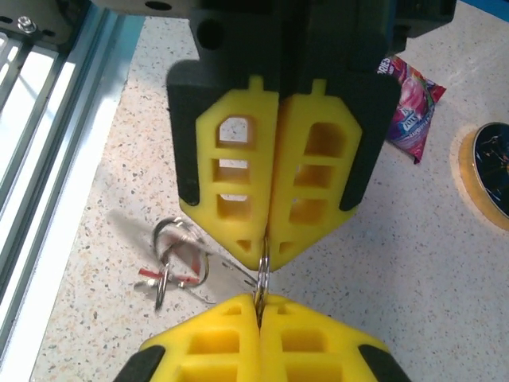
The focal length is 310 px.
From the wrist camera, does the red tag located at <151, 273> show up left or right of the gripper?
Looks like left.

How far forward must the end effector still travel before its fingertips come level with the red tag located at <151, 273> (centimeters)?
About 13.6 centimeters along the axis.

